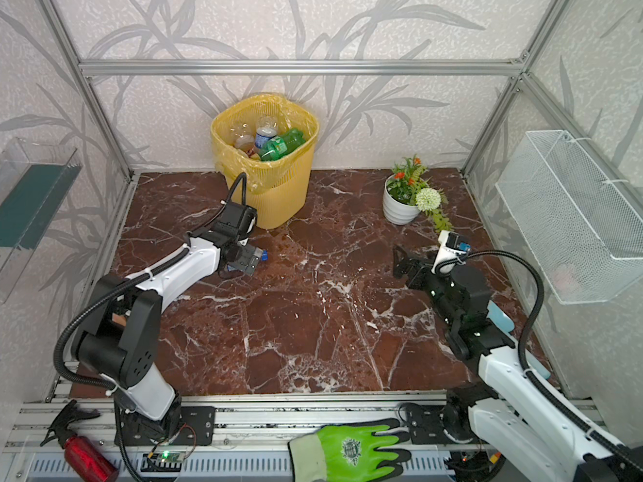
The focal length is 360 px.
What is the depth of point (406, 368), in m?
0.830
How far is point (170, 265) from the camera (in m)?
0.545
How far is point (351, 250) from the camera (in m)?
1.037
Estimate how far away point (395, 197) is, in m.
1.046
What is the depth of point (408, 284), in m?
0.746
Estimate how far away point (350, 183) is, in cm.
120.4
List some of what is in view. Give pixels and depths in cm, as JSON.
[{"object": "artificial green flowering plant", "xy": [409, 185], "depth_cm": 99.1}, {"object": "white flower pot", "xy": [400, 213], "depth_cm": 102.9}]
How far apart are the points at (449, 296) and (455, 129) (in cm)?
69.8
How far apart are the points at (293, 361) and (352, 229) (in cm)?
42.0
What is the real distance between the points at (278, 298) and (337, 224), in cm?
29.9
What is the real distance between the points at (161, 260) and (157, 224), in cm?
56.4
